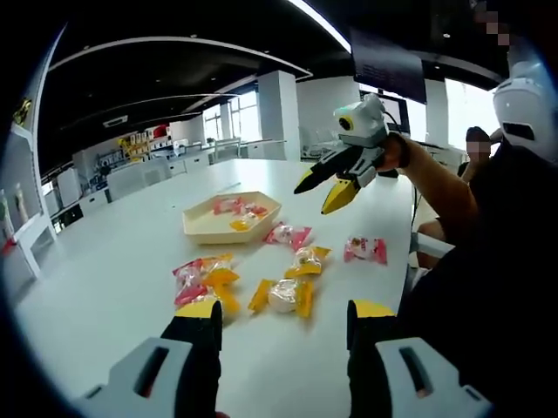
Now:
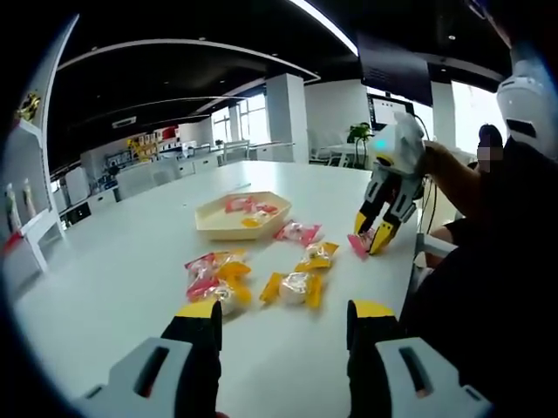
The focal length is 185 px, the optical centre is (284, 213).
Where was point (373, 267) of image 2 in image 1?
[366, 271]
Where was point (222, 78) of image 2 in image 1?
[213, 76]
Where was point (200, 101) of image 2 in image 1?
[190, 99]
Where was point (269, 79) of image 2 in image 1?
[261, 76]
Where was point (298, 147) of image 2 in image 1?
[290, 144]
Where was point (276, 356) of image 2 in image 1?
[267, 367]
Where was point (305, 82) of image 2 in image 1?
[297, 79]
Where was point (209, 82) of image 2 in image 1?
[200, 79]
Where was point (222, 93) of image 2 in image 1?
[213, 91]
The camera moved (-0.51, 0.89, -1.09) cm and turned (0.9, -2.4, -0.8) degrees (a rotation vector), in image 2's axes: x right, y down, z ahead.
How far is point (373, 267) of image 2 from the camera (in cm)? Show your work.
In image 1: (366, 271)
Lens distortion: too large to triangulate
Depth by eye: about 22.9 cm
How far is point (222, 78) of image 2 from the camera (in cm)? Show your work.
In image 1: (213, 76)
Lens distortion: too large to triangulate
Depth by eye: about 339.8 cm
